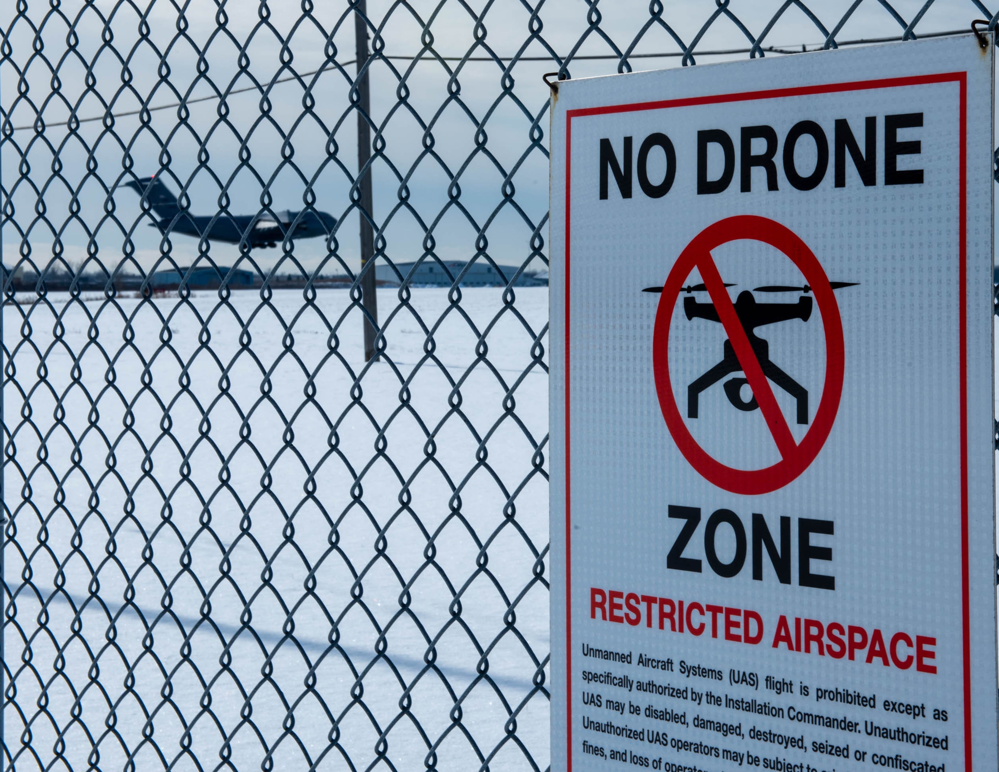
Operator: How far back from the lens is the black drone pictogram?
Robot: 140 centimeters
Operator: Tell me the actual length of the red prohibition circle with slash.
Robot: 26 centimeters
